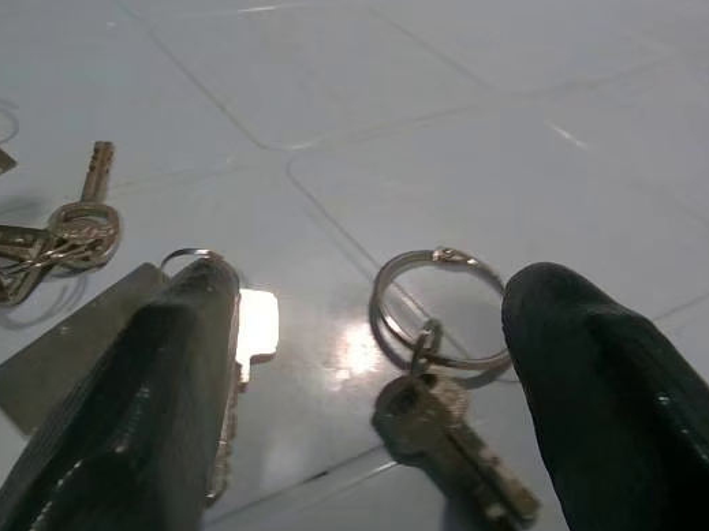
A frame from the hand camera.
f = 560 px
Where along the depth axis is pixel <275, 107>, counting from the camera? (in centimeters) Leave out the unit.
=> 20.2
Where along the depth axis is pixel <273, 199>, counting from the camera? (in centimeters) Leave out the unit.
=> 16.6
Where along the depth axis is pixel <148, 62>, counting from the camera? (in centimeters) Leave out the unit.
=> 21.3
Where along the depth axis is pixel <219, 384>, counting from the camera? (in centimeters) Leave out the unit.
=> 8.8
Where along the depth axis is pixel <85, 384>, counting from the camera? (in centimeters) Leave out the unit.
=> 6.4
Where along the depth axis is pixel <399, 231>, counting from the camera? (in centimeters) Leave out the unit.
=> 16.3
